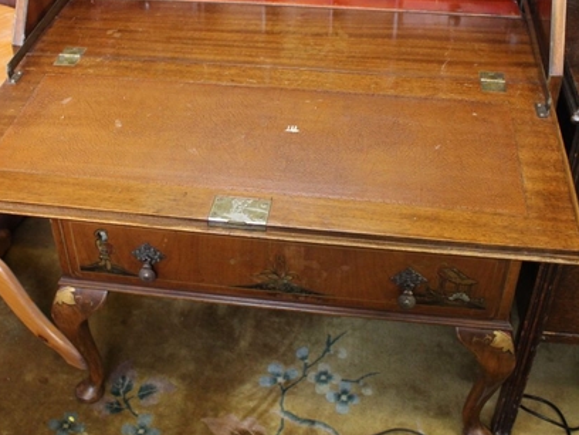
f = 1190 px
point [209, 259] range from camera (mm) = 1597
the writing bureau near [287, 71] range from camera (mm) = 1628
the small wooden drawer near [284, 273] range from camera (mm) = 1585
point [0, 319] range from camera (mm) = 2088
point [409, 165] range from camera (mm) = 1469
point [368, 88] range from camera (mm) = 1590
